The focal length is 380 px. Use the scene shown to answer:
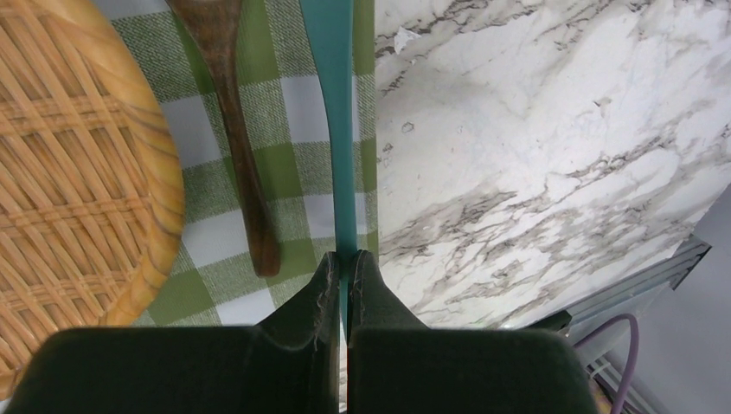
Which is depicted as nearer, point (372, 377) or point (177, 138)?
point (372, 377)

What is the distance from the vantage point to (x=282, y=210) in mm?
155

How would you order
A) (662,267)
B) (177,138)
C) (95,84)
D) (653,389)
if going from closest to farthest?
(95,84) → (177,138) → (662,267) → (653,389)

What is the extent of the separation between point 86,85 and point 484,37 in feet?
0.441

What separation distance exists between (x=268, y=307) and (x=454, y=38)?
5.69 inches

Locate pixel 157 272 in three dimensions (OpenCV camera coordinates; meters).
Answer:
(-0.069, 0.021, 0.123)

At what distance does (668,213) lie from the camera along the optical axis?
35.2 centimetres

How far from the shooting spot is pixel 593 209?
0.283 m

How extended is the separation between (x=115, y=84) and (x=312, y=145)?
6.4 centimetres

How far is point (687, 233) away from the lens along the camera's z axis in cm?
41.4

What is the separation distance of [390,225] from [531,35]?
108 mm

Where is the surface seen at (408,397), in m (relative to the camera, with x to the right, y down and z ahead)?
(0.004, 0.015, 0.030)

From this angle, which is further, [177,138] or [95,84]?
[177,138]

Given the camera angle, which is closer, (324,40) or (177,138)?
(324,40)

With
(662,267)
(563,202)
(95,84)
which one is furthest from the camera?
(662,267)

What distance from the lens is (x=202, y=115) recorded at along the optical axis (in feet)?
0.396

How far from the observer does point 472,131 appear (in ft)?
0.588

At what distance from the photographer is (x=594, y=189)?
26.4 centimetres

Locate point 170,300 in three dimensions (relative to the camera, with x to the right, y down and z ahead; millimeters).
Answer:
(-84, 41, 162)

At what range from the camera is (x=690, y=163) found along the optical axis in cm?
30.2

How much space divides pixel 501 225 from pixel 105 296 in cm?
21.2

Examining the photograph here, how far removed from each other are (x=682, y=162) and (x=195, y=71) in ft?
1.166

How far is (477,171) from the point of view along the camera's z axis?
19.9cm
